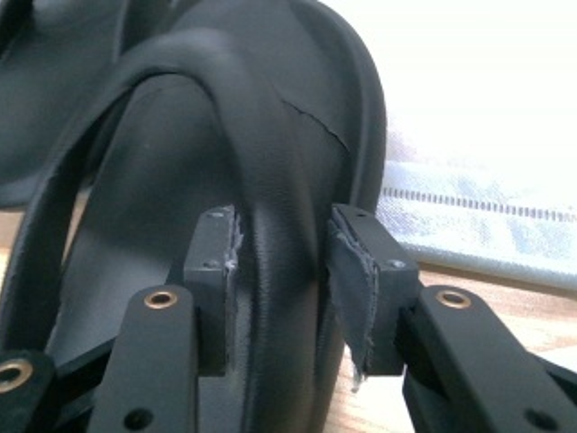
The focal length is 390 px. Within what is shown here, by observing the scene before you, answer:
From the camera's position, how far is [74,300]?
153 mm

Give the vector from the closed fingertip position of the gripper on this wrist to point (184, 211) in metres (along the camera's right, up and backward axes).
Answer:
(-0.036, 0.008, -0.029)

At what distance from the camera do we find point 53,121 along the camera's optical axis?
16.7 cm

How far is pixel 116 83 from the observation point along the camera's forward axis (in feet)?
0.462

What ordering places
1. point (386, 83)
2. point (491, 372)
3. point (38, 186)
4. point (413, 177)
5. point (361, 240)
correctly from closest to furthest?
point (491, 372) → point (361, 240) → point (38, 186) → point (413, 177) → point (386, 83)

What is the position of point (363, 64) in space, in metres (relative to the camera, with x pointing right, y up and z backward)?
(0.030, 0.063, -0.164)

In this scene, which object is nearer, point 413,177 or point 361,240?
point 361,240

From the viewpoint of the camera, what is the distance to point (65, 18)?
20.4 centimetres

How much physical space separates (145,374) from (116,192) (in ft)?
0.394

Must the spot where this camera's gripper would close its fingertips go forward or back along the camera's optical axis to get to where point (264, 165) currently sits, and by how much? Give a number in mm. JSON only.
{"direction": "back", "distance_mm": 18}

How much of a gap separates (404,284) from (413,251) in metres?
0.090

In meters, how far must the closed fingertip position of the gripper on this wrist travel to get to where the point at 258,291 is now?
0.031

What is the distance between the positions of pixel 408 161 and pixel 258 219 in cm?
10.8

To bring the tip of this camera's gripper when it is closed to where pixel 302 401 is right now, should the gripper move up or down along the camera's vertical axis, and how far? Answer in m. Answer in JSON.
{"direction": "down", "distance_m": 0.035}

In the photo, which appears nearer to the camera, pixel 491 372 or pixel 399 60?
pixel 491 372

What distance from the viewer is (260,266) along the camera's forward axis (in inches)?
3.36

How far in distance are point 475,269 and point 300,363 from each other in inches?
3.83

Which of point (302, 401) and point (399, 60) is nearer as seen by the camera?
point (302, 401)

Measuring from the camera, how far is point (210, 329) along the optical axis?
0.071 m

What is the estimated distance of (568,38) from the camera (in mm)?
201

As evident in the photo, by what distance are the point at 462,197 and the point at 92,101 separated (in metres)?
0.153

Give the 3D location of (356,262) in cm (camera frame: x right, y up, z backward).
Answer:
(1.3, -0.9, -8.1)

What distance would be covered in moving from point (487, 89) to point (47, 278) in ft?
0.696

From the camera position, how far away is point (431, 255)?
0.158 metres

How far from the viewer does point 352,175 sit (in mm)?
142

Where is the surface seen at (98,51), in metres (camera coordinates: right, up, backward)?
(-0.095, 0.083, -0.187)

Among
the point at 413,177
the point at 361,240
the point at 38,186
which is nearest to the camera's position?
the point at 361,240
